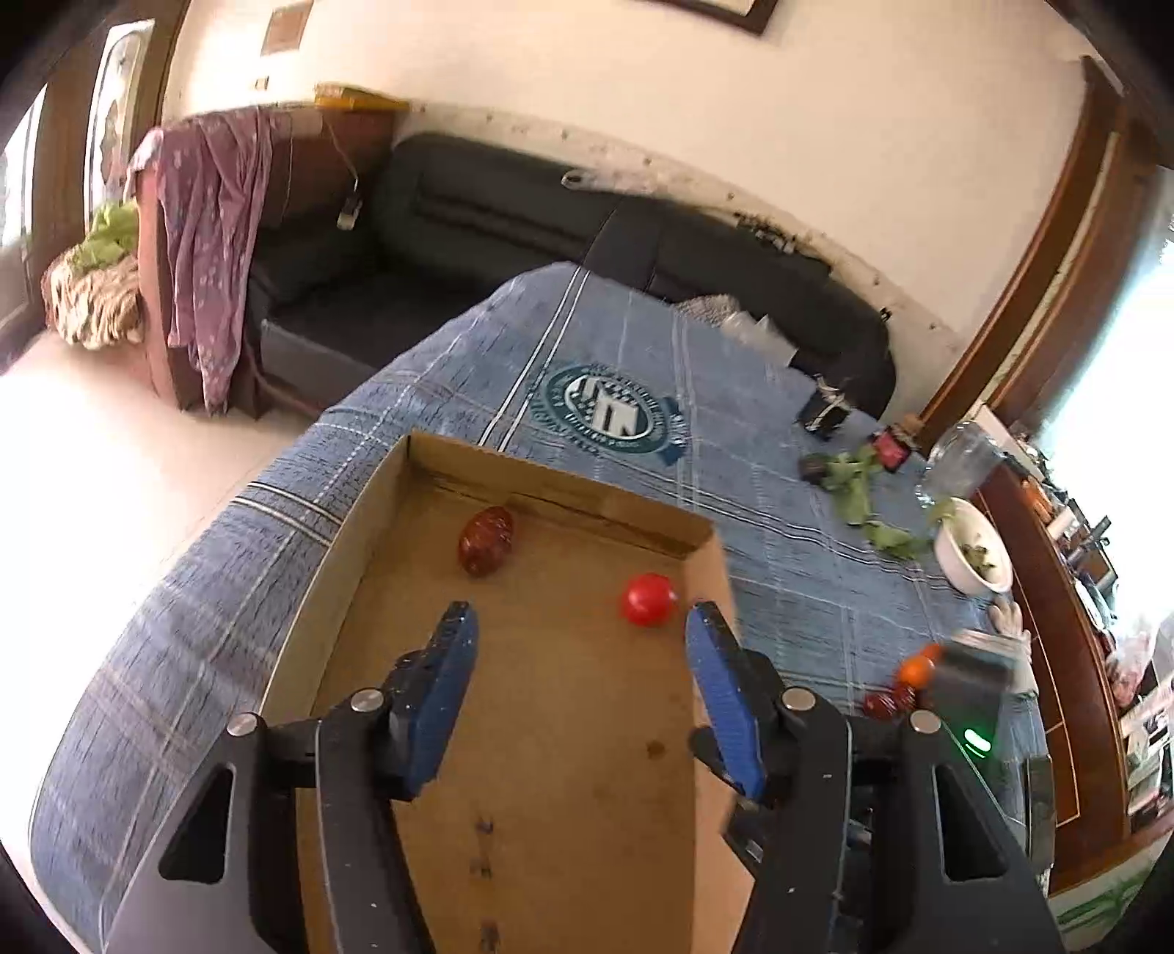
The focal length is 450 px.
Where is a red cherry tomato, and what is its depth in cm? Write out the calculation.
Location: (648, 599)
Edge pixels: (640, 627), (658, 574)
Size in pixels = √((658 − 640)² + (627 − 574)²) = 56 px
Physical size ≈ 3.2 cm
Depth = focal length × physical size ÷ size in pixels = 450 × 3.2 ÷ 56 = 25.7 cm
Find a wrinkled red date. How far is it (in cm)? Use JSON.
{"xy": [485, 541], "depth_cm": 23.9}
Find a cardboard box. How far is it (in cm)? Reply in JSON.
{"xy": [551, 770], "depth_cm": 17.9}
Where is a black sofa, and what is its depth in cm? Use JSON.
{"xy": [587, 227], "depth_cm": 115.1}
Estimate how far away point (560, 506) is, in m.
0.279
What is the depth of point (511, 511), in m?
0.278
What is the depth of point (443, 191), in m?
1.147
